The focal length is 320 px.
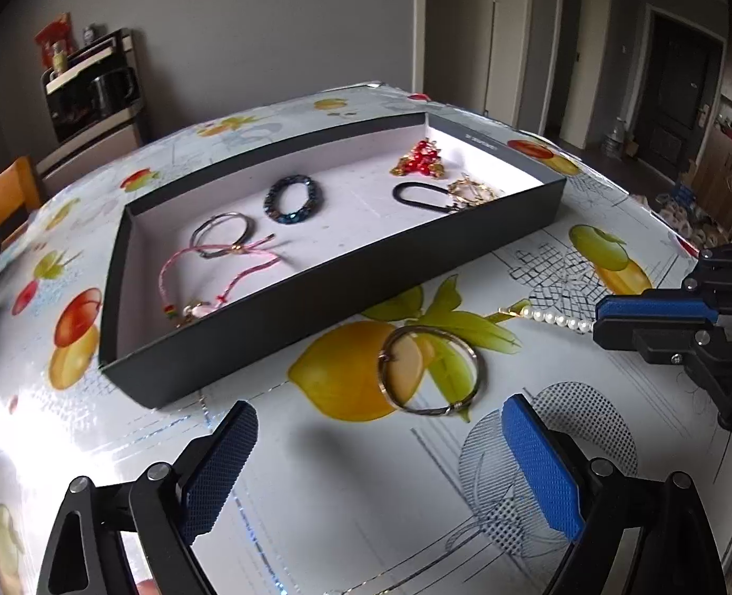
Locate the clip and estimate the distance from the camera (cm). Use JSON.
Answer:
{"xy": [552, 318], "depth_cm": 14.7}

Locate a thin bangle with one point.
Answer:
[223, 230]

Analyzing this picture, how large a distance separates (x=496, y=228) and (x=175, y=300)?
0.655ft

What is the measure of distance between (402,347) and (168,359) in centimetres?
10.6

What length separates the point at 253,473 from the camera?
0.111 metres

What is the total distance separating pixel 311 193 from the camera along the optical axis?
0.777ft

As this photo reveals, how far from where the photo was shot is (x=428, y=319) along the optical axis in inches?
6.34

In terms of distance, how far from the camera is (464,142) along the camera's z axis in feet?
0.861

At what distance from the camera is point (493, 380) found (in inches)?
5.31

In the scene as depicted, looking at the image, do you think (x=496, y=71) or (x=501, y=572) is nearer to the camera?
(x=501, y=572)

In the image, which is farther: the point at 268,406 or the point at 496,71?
the point at 496,71

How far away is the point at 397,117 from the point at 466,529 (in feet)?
1.047

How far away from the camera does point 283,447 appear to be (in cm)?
11.9

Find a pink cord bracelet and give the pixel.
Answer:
[213, 272]

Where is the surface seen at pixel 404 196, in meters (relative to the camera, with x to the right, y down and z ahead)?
(0.028, -0.077, 0.238)

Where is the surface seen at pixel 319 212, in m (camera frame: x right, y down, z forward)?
(-0.034, -0.061, 0.226)

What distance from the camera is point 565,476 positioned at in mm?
61

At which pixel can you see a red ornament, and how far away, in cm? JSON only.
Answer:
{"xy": [421, 158], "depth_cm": 25.8}

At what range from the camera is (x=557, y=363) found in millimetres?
137

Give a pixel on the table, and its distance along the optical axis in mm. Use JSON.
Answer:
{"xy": [360, 493], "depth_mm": 105}

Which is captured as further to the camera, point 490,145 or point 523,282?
point 490,145

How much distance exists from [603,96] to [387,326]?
11.786ft

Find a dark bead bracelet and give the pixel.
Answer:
(294, 199)
